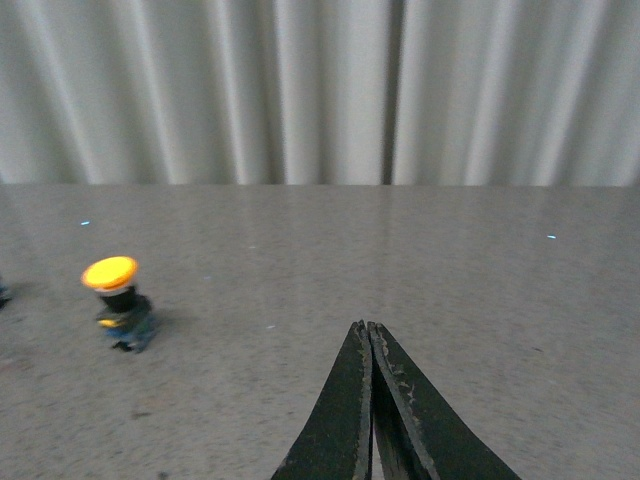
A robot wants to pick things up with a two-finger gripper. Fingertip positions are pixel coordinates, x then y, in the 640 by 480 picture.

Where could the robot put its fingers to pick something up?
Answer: [[81, 313], [156, 288]]

